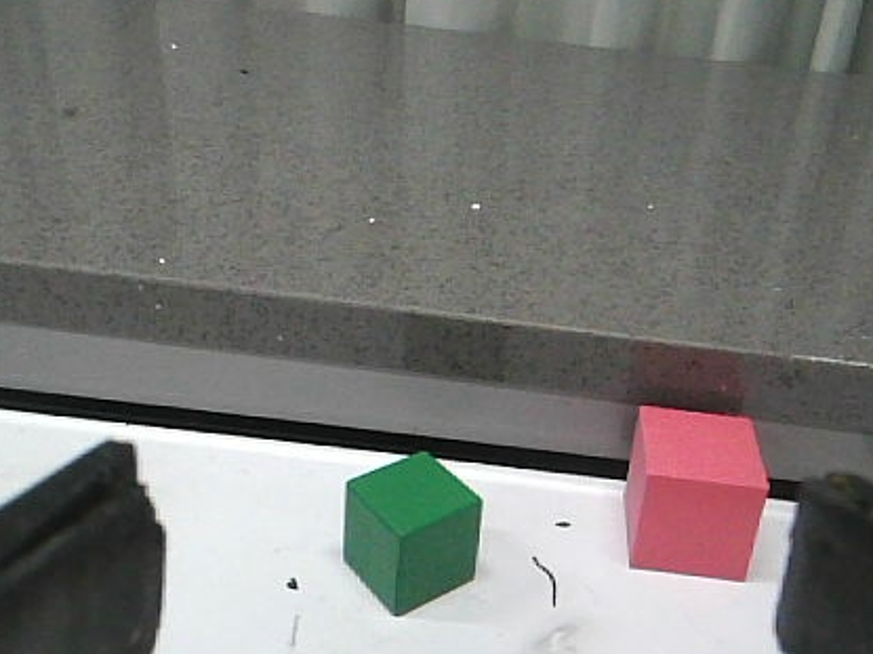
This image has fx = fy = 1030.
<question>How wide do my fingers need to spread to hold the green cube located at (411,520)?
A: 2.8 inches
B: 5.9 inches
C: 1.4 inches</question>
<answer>A</answer>
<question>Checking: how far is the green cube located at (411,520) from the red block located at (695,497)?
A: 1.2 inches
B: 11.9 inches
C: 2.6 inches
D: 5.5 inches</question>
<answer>D</answer>
